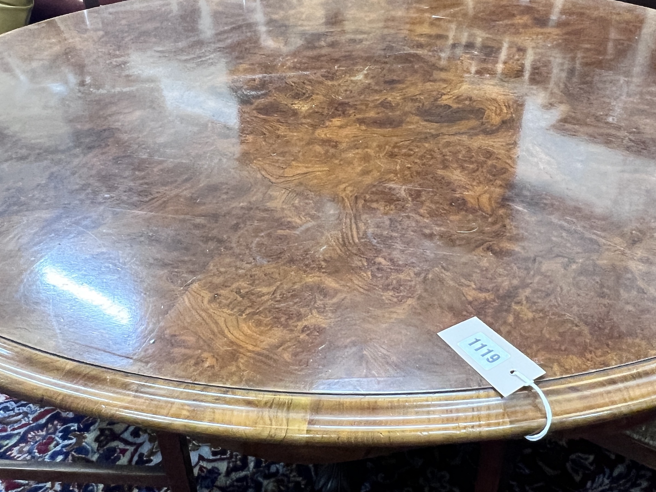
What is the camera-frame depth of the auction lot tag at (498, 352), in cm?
49.3
